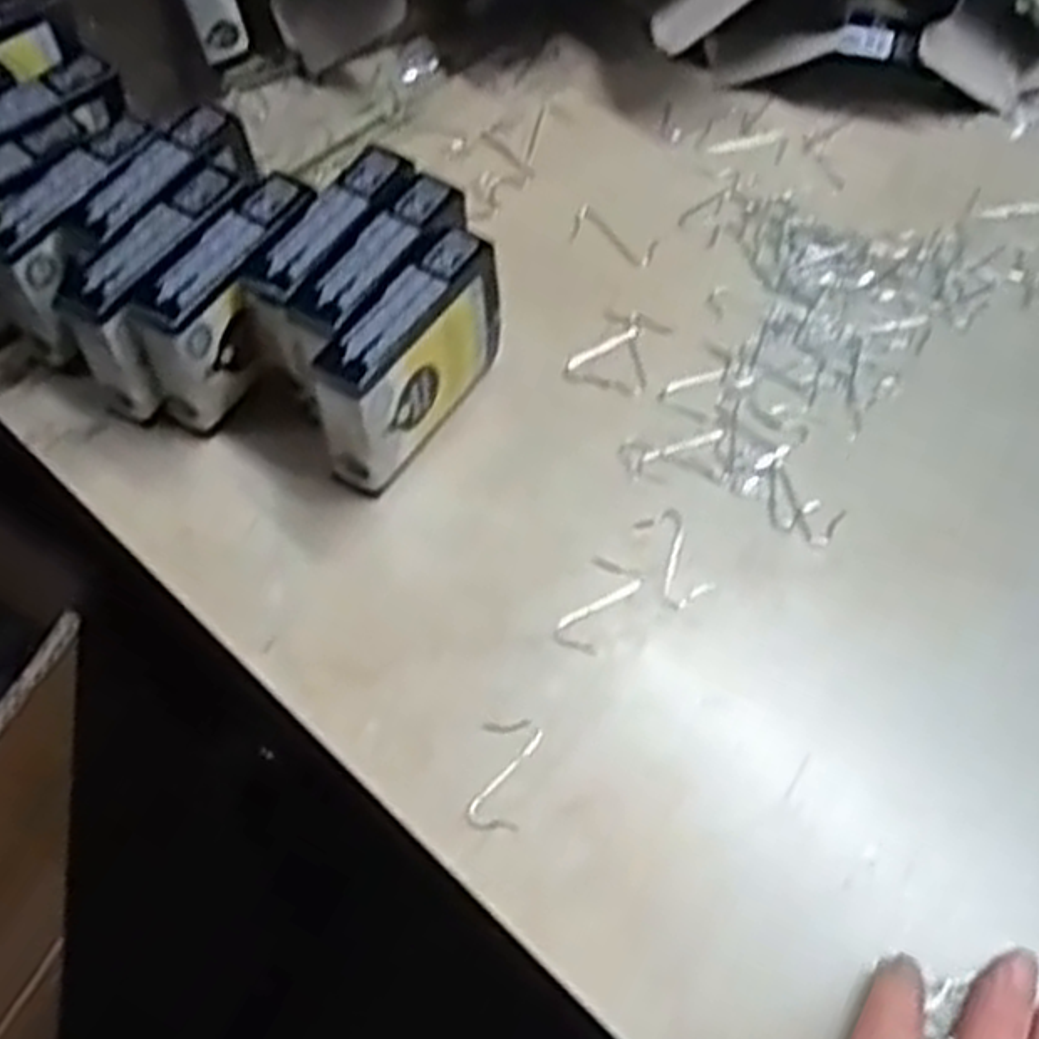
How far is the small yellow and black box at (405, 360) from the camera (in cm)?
41.7
